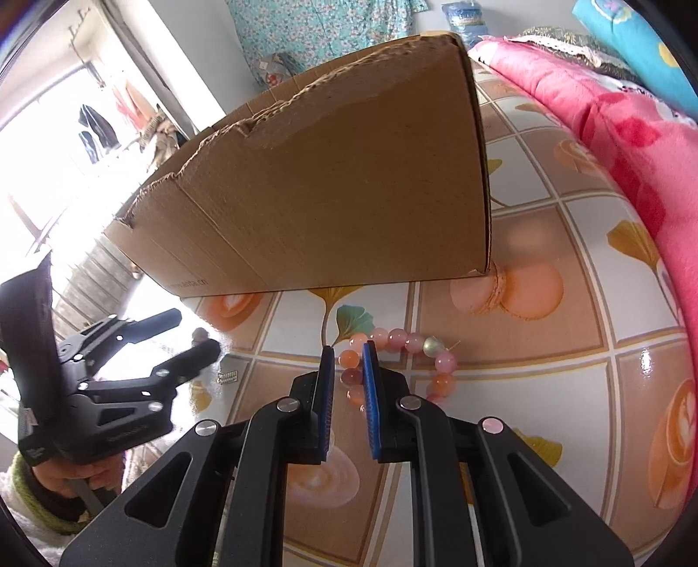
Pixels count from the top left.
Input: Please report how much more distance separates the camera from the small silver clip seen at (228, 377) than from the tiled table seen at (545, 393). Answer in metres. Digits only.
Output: 0.078
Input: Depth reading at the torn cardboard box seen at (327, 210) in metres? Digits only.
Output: 0.114
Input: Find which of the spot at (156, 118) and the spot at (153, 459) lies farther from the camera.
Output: spot at (156, 118)
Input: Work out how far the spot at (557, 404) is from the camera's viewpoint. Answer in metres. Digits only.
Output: 0.075
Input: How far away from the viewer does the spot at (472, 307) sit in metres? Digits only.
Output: 0.122
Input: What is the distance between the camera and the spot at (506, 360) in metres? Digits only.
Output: 0.098
